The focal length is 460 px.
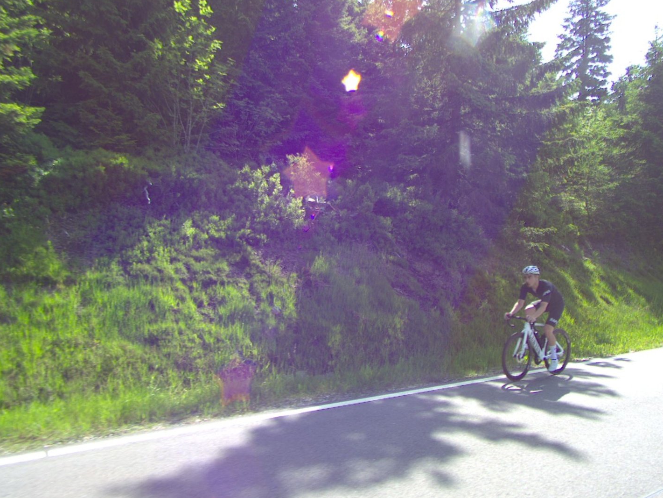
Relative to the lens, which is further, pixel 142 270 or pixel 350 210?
pixel 350 210

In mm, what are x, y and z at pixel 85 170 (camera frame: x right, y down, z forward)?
(-4478, -1376, 8056)

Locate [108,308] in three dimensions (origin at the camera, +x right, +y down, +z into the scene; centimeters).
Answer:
(-342, 87, 676)

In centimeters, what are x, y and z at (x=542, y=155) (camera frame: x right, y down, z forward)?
(624, -267, 1443)

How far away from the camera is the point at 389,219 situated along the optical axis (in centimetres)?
1293

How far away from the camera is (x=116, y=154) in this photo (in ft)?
28.3

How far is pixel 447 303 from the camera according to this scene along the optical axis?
11113 mm

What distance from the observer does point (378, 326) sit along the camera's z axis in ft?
29.6

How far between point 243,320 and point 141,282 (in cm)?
180

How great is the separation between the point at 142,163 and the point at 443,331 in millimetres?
7105

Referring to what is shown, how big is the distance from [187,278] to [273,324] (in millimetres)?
1723

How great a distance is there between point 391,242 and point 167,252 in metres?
6.14

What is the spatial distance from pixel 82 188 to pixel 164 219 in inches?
61.1

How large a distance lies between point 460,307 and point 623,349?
3.22 m

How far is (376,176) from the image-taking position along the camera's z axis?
671 inches

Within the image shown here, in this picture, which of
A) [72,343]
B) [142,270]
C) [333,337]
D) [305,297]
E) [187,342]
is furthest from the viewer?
[305,297]

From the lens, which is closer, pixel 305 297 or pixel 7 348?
pixel 7 348

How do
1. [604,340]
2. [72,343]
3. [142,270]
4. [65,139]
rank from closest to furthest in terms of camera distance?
[72,343] < [142,270] < [65,139] < [604,340]

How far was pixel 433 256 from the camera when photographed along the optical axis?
12.6 meters

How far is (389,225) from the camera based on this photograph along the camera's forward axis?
12.9m

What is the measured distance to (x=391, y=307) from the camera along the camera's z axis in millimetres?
9758

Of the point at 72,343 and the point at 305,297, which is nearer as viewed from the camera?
the point at 72,343

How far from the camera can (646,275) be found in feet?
61.1
